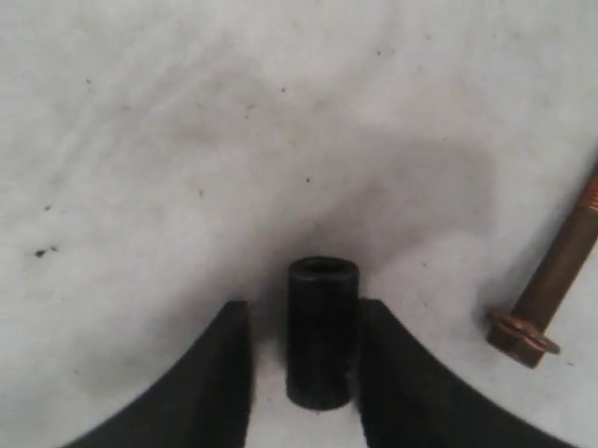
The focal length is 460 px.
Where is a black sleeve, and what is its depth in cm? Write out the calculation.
Location: (320, 336)
Edges: (321, 410), (323, 257)
Apparent size = sqrt((323 - 321)^2 + (410 - 257)^2) = 153 px
Real size ≈ 3.7 cm
Distance = focal length * real size / apparent size = 460 * 3.7 / 153 = 11.1 cm
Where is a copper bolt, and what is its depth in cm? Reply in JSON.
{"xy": [549, 285], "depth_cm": 13.3}
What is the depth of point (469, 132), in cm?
12.4
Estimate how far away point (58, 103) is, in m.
0.099
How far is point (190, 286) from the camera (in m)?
0.114
